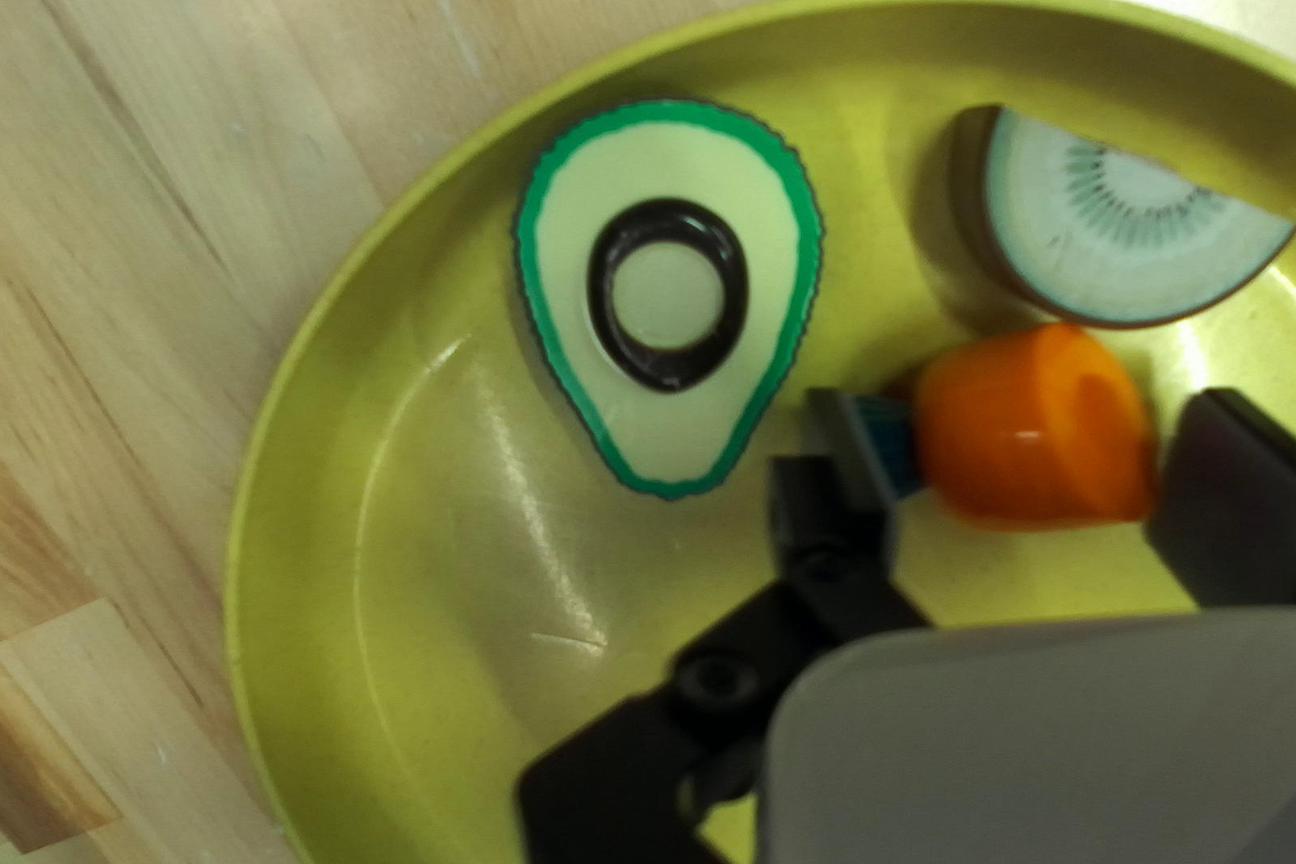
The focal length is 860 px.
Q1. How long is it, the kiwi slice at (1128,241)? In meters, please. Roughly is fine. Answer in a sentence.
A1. Judging from the image, the kiwi slice at (1128,241) is about 0.04 m long.

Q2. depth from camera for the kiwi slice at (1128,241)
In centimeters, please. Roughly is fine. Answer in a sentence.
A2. The kiwi slice at (1128,241) has a depth from the camera of 13 cm.

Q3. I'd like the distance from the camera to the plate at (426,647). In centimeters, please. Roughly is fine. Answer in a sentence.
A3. Measured from the camera, the plate at (426,647) is 19 cm away.

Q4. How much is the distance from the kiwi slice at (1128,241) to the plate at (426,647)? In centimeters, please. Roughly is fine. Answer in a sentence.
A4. distance from the kiwi slice at (1128,241) to the plate at (426,647) is roughly 16 cm

